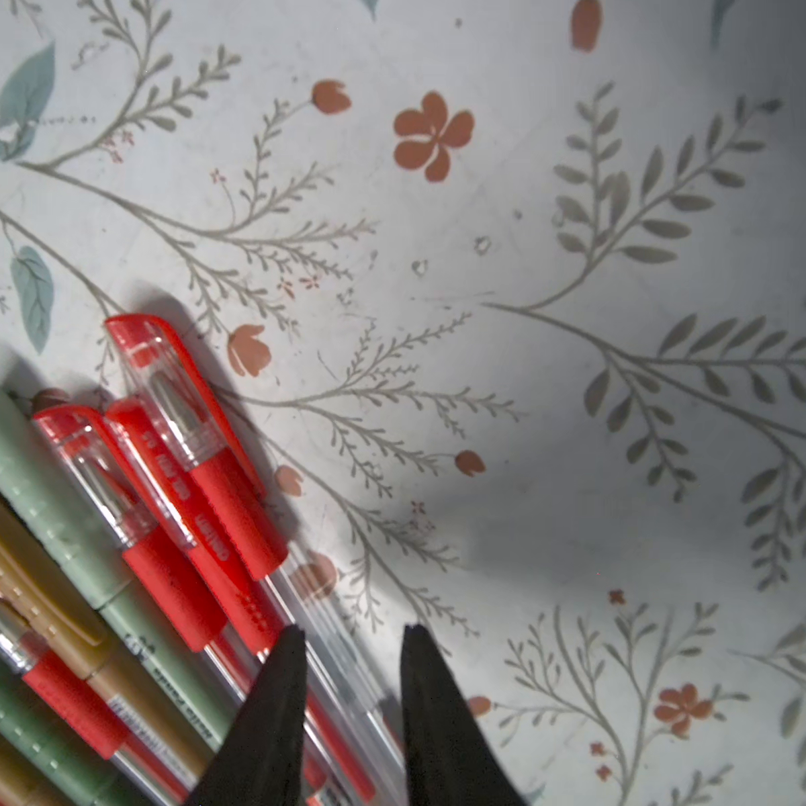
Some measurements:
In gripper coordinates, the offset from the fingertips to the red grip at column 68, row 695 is 7.4 centimetres to the left, 2.6 centimetres down and 0.7 centimetres forward.
